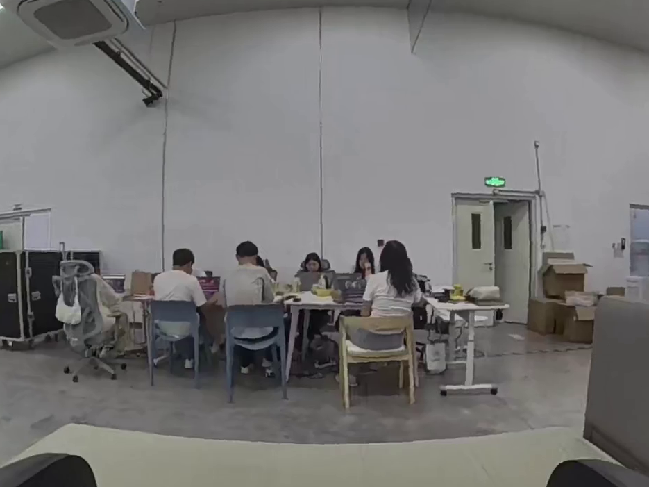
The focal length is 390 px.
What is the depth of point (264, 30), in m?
5.92
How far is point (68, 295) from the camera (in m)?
3.18
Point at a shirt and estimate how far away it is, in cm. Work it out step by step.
Location: (386, 303)
Opposite edges: (364, 293), (419, 293)
Span in the image = 419 - 364 = 55 px
Real span ≈ 42.0 cm
Distance = focal length × real span / span in the image = 390 × 42.0 / 55 = 297.8 cm
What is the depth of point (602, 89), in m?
5.87
